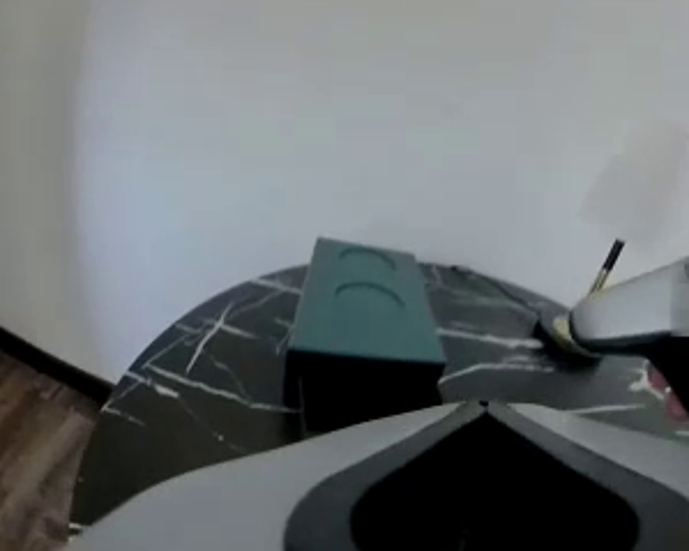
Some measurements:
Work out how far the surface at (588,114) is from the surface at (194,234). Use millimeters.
839 mm
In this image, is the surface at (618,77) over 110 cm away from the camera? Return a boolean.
False
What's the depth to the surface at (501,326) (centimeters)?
52.4 cm
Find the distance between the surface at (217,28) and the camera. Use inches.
22.5 in
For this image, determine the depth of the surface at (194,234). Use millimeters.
761 mm
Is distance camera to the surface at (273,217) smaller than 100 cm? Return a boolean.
True
